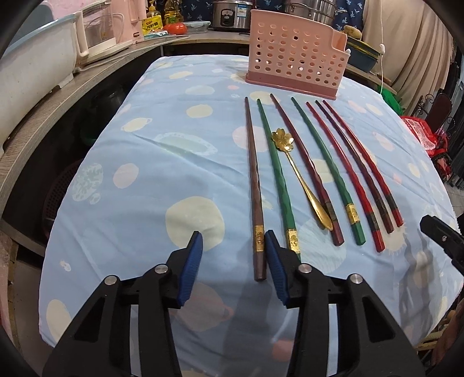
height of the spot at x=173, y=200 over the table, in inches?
0.0
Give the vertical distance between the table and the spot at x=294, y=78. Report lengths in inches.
0.9
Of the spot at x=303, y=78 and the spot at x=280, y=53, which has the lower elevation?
spot at x=303, y=78
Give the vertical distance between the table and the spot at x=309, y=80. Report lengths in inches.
1.0
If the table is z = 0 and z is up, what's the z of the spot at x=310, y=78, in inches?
1.2
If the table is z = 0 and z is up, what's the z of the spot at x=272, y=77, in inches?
0.7
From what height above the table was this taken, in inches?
4.9
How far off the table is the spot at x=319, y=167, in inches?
0.0
